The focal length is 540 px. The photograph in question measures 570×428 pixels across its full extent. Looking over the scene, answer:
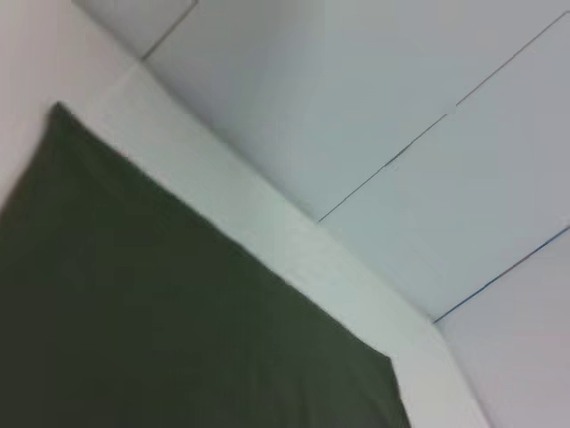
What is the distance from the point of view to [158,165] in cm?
54.6

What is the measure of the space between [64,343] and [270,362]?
0.200 m

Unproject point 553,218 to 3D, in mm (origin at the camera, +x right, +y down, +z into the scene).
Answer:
(471, 2, 941)

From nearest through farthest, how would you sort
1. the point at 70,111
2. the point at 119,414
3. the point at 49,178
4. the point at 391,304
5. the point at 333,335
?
the point at 119,414 → the point at 49,178 → the point at 70,111 → the point at 333,335 → the point at 391,304

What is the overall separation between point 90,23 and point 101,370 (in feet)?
1.564

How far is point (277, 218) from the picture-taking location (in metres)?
0.717

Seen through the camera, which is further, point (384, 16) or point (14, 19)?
point (384, 16)

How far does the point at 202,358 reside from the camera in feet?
1.297

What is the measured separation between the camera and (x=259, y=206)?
0.699 meters

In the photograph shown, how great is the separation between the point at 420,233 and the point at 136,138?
0.554 metres

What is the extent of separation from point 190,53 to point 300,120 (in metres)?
0.178

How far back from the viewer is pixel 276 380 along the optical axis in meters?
0.453

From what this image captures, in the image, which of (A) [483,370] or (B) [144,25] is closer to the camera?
(B) [144,25]

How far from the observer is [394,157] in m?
0.824

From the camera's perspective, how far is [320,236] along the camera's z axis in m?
0.816

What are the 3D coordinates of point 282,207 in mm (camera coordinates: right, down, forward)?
(6, -15, 766)

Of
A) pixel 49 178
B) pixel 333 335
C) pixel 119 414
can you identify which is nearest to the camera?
pixel 119 414

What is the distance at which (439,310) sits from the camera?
1.064 metres

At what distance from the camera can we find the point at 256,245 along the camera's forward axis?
0.607m

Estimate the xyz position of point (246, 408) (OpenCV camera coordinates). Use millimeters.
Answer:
(-24, 139, 396)

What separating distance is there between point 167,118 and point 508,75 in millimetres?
469

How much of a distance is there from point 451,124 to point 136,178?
498 millimetres
